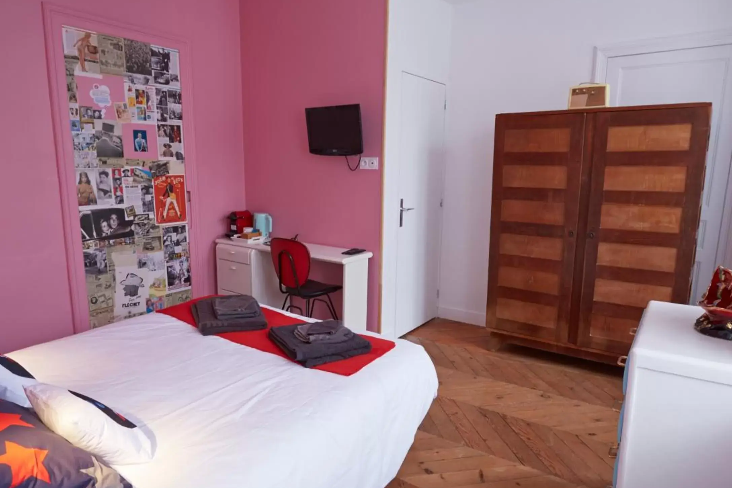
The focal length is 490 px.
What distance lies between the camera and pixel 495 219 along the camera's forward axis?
3.51m

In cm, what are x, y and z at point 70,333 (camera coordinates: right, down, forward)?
(-193, 59, 318)

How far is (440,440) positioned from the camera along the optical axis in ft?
8.30

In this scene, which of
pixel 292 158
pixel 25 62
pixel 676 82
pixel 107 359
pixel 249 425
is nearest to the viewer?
pixel 249 425

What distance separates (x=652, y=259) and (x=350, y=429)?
2.32 metres

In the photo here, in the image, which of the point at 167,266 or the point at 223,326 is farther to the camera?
the point at 167,266

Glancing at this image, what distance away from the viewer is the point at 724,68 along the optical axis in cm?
318

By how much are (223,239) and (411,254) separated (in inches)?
61.5

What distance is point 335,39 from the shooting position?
3.67 meters

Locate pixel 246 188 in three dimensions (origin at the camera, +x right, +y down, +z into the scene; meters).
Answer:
(-1.05, -0.49, 4.33)

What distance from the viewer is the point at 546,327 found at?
11.2 feet

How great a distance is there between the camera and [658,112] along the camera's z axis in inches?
114

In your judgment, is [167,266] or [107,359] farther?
[167,266]

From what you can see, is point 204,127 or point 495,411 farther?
point 204,127

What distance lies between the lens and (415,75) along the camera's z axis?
379 centimetres

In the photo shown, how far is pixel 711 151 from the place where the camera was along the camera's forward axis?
3.26 metres

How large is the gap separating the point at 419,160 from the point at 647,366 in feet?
8.91

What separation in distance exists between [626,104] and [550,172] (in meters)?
0.89

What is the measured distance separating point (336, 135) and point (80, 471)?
9.44ft

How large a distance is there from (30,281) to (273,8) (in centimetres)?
266

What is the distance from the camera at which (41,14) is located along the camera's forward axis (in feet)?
9.41

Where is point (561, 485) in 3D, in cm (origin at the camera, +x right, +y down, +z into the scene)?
(88, 109, 218)

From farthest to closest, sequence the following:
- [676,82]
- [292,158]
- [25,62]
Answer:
[292,158], [676,82], [25,62]
